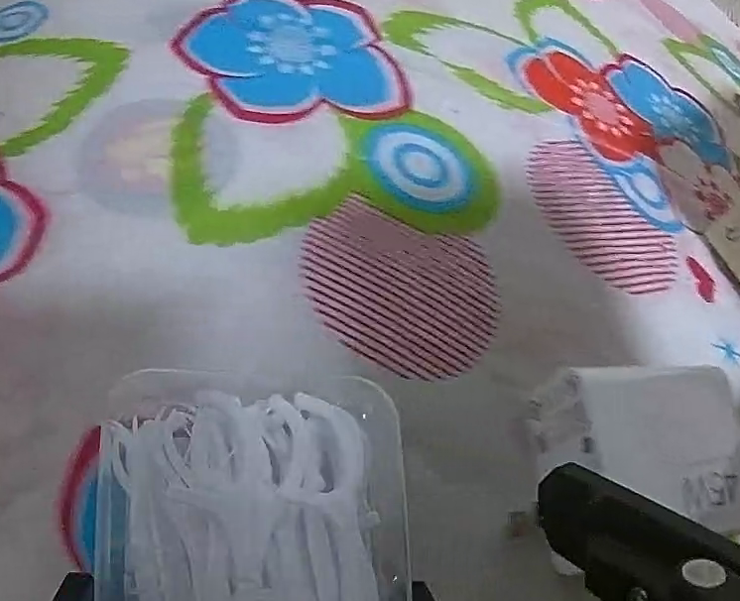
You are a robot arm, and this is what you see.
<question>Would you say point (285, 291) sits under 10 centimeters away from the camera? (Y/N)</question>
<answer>N.</answer>
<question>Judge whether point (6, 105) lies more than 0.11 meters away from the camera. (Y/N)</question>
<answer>Y.</answer>
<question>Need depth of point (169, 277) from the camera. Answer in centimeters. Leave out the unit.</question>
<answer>14.7</answer>
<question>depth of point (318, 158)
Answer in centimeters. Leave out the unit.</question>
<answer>17.9</answer>
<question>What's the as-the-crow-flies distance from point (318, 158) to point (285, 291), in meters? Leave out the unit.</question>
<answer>0.048</answer>
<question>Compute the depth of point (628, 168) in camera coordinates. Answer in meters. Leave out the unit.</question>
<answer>0.222</answer>
